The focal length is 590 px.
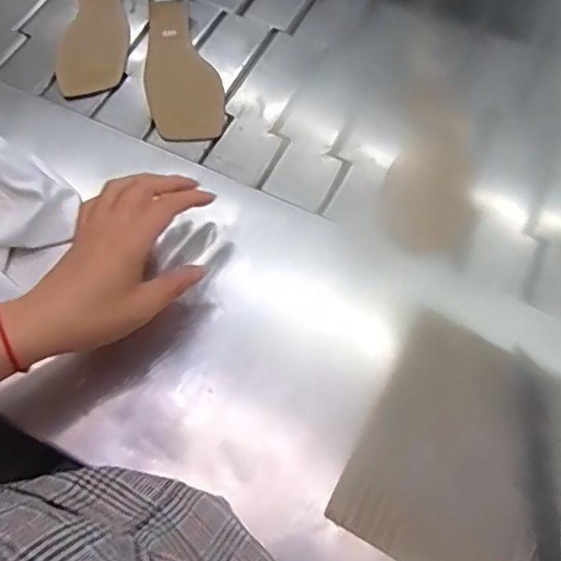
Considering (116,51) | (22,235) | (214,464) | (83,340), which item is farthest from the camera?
(116,51)

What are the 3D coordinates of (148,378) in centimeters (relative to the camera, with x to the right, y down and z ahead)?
(-9.8, 7.0, 45.3)

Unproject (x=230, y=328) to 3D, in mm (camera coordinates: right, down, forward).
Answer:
(-38, 35, 463)

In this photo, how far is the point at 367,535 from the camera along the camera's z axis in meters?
0.402

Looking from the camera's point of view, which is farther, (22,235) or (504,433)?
(22,235)

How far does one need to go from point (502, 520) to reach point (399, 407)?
0.091 meters

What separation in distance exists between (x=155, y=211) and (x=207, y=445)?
0.169m

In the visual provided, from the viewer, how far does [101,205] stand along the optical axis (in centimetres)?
42.0

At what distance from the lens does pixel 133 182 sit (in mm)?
424

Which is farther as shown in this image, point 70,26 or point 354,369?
point 70,26

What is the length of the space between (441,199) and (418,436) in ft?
0.718

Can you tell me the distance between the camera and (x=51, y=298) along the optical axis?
385 mm

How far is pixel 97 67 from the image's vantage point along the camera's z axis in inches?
24.00

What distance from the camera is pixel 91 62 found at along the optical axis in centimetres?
61.1

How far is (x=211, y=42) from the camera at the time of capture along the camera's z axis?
62.9 cm

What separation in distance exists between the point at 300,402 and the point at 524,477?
0.155 meters

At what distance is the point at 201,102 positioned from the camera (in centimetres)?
59.1

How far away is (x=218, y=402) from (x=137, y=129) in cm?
29.5

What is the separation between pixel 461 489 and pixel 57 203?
36.7cm

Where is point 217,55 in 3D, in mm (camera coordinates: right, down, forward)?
(-69, -246, 620)

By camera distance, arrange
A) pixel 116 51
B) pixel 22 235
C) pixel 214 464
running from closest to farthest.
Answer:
1. pixel 214 464
2. pixel 22 235
3. pixel 116 51

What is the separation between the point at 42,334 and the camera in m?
0.381
